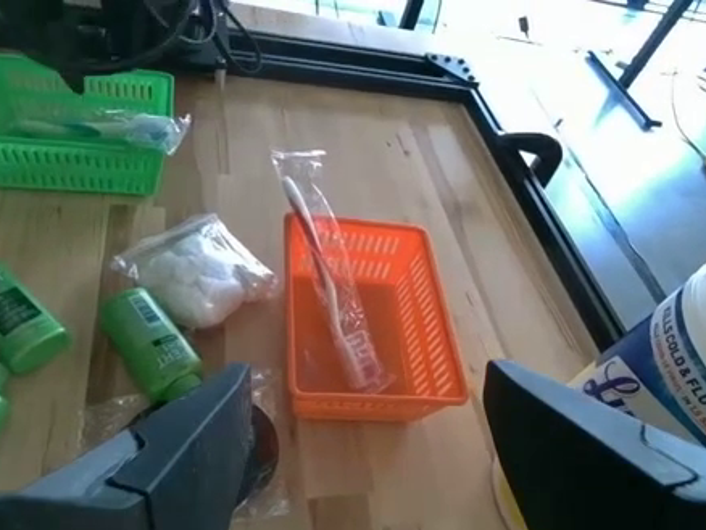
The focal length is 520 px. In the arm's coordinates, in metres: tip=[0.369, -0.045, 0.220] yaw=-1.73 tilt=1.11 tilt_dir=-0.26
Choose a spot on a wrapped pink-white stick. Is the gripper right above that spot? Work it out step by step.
Wrapped pink-white stick: at (334, 282)
Where the gripper would land: below the image
Error right in the image ≈ 0.028 m
Error up in the image ≈ 0.189 m
Image right, in the arm's axes = (cos(yaw), sin(yaw)) = (cos(-1.73), sin(-1.73)) = (-0.159, -0.987)
Image up, in the arm's axes = (-sin(yaw), cos(yaw)) = (0.987, -0.159)
Move = error right · image right + error up · image up = 0.028 · (-0.159, -0.987) + 0.189 · (0.987, -0.159) = (0.182, -0.058) m
Target = tip + move = (0.369, -0.045) + (0.182, -0.058) = (0.551, -0.103) m
Length of the move = √(0.182² + (-0.058)²) = 0.191 m
Lined up (within 0.02 m)? 0.191 ≥ 0.02, so no
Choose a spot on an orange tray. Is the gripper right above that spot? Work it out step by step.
Orange tray: at (406, 306)
Where the gripper would land: below the image
Error right in the image ≈ 0.093 m
Error up in the image ≈ 0.203 m
Image right, in the arm's axes = (cos(yaw), sin(yaw)) = (cos(-1.73), sin(-1.73)) = (-0.159, -0.987)
Image up, in the arm's axes = (-sin(yaw), cos(yaw)) = (0.987, -0.159)
Move = error right · image right + error up · image up = 0.093 · (-0.159, -0.987) + 0.203 · (0.987, -0.159) = (0.186, -0.124) m
Target = tip + move = (0.369, -0.045) + (0.186, -0.124) = (0.555, -0.169) m
Length of the move = √(0.186² + (-0.124)²) = 0.224 m
Lined up (within 0.02 m)? 0.224 ≥ 0.02, so no
